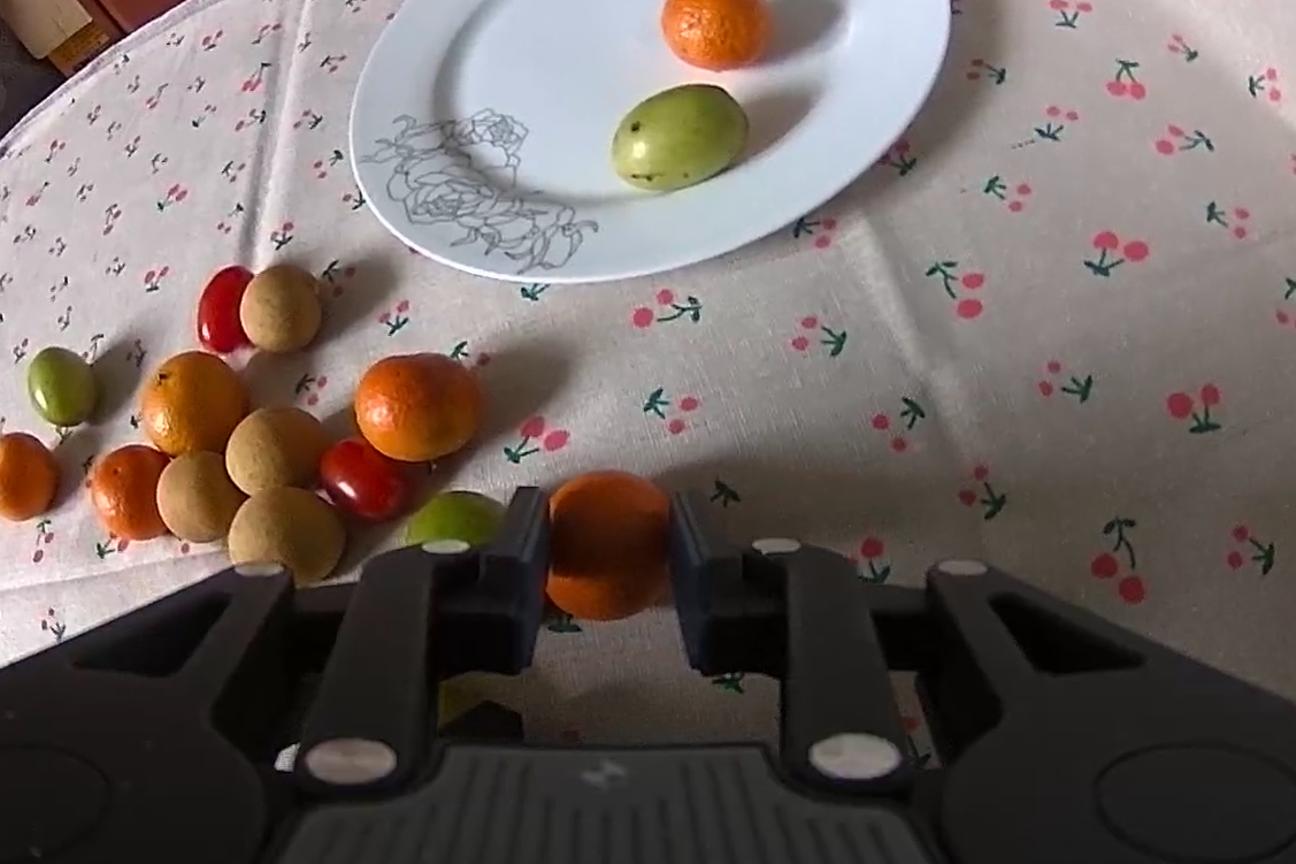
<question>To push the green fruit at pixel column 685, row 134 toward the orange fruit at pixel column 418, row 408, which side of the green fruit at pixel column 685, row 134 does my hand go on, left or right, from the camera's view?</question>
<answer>Right.</answer>
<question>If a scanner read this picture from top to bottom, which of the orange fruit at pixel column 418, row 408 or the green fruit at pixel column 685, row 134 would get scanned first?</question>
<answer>The green fruit.</answer>
